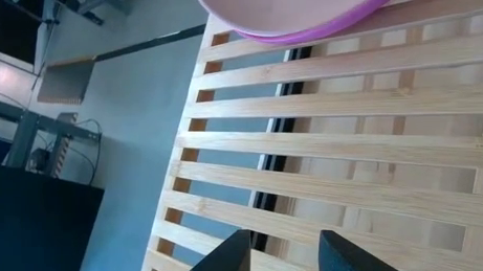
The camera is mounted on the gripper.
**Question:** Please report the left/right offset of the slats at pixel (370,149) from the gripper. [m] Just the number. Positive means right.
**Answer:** 0.052

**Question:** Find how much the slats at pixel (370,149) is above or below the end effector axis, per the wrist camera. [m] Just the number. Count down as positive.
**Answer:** -0.011

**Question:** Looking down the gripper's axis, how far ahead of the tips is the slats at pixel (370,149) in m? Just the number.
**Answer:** 0.087

